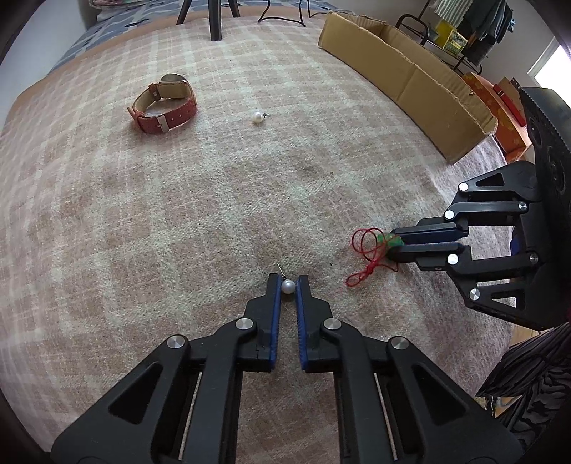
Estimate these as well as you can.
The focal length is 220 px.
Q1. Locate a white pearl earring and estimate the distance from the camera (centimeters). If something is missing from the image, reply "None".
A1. (288, 286), 12cm

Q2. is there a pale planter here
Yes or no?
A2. No

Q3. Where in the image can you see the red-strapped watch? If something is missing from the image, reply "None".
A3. (164, 105)

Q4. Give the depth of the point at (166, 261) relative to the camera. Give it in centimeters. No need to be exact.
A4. Looks like 11cm.

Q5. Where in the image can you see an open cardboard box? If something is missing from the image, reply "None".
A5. (410, 82)

